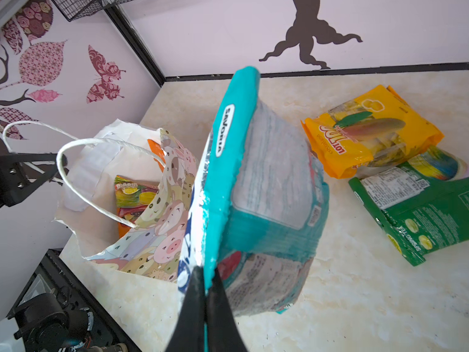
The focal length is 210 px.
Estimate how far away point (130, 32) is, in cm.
76.2
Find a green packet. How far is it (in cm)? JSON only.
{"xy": [432, 205], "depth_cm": 29.8}
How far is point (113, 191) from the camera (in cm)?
39.9
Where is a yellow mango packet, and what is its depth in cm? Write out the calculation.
Location: (371, 131)
Opposite edges: (357, 97), (389, 166)
Size in pixels = sqrt((389 - 357)**2 + (166 - 97)**2) = 76 px
Physical size ~ 13.3 cm
Depth = focal length * physical size / size in pixels = 210 * 13.3 / 76 = 36.8 cm
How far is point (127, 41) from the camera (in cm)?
78.1
